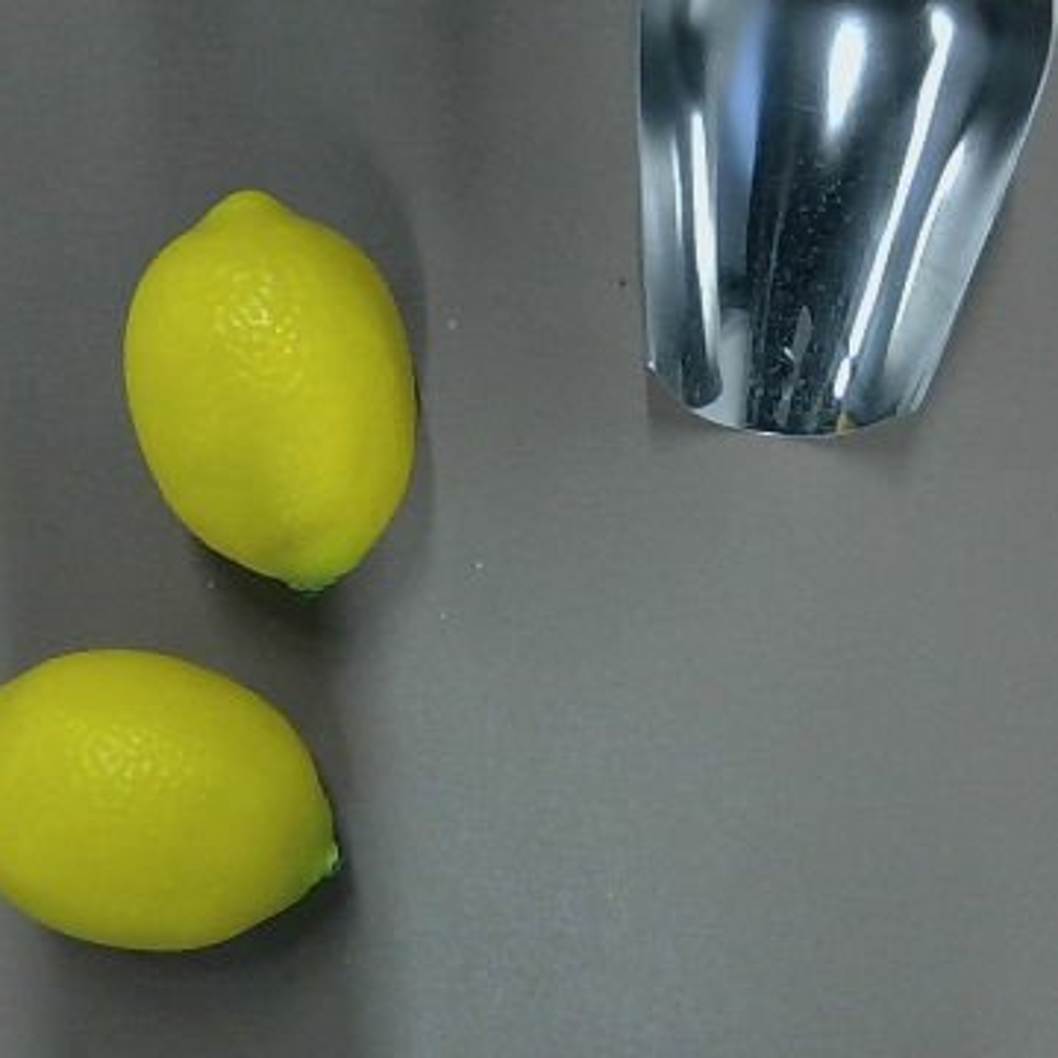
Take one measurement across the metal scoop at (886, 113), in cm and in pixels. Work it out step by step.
Real size ≈ 9.4 cm
Edges: (642, 113), (1033, 113)
Size in the image = 1033 − 642 = 391 px
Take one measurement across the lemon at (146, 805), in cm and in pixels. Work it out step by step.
Real size ≈ 6.9 cm
Edges: (146, 653), (146, 947)
Size in the image = 947 − 653 = 294 px
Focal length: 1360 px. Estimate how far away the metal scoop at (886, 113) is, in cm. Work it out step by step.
Distance = focal length × real size / size in the image = 1360 × 9.4 / 391 = 32.7 cm
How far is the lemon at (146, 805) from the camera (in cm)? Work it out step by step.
Distance = focal length × real size / size in the image = 1360 × 6.9 / 294 = 31.9 cm
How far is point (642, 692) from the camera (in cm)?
36.9
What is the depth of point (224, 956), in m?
0.371
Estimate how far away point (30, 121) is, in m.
0.353
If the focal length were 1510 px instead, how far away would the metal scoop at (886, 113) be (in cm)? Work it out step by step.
Distance = focal length × real size / size in the image = 1510 × 9.4 / 391 = 36.3 cm
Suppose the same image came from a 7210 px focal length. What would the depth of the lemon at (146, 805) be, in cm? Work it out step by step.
Distance = focal length × real size / size in the image = 7210 × 6.9 / 294 = 169.2 cm
